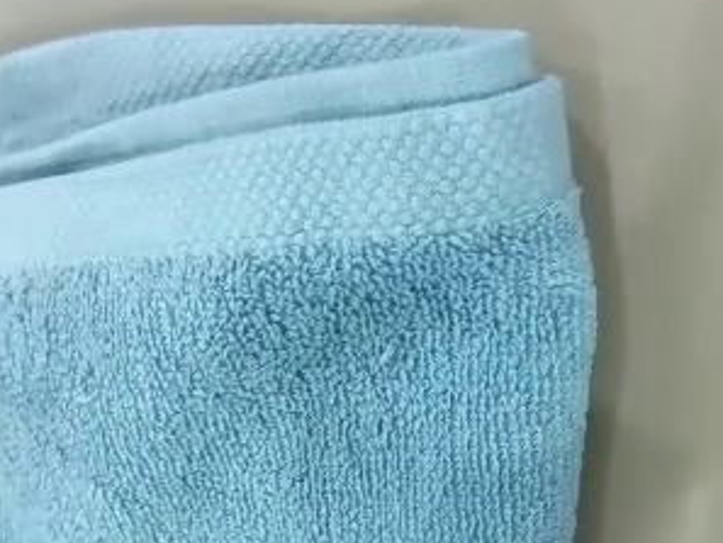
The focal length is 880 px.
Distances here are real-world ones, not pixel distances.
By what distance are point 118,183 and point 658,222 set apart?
0.327 ft

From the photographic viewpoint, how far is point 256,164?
0.146 m

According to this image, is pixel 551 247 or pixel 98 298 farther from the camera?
pixel 98 298

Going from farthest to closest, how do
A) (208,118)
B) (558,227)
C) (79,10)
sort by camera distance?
1. (79,10)
2. (208,118)
3. (558,227)

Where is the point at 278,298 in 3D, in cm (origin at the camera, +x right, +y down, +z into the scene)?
(-1.4, 0.4, 15.1)

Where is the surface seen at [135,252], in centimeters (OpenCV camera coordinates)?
(-4.2, -0.4, 16.2)

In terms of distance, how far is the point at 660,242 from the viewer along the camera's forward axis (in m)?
0.152

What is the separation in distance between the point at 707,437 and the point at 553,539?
0.035 meters

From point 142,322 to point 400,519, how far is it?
0.198 feet

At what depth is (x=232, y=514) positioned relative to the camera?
0.548ft

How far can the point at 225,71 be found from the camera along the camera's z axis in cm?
17.3

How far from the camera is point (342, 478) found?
0.514 feet

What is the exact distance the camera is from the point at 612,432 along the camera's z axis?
159 mm

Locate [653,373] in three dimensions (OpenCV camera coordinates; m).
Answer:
(0.053, 0.018, 0.155)

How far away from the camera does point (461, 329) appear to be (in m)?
0.144

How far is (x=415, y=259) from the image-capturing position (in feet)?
0.463

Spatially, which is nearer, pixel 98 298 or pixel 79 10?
pixel 98 298

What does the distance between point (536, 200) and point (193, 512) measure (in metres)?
0.092

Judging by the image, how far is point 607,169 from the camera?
15.5cm

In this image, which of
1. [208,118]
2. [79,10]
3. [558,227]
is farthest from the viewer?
[79,10]

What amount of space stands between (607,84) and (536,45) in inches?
0.60

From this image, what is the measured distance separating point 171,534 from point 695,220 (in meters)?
0.120

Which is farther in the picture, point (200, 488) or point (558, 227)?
point (200, 488)
